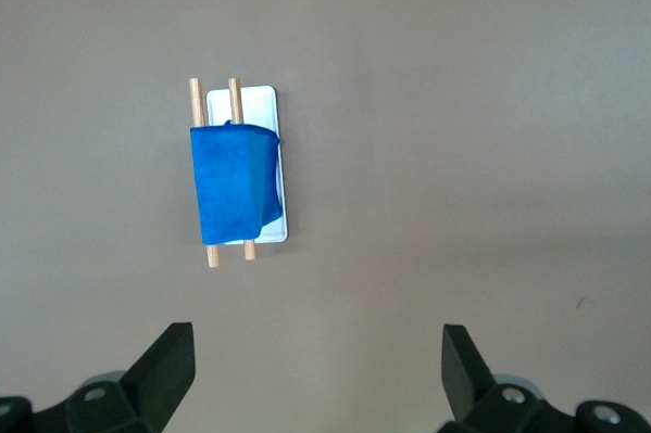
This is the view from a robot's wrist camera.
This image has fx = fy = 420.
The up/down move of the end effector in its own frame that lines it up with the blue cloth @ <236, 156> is 73 millimetres up.
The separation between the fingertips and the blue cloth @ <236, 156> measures 414 millimetres.
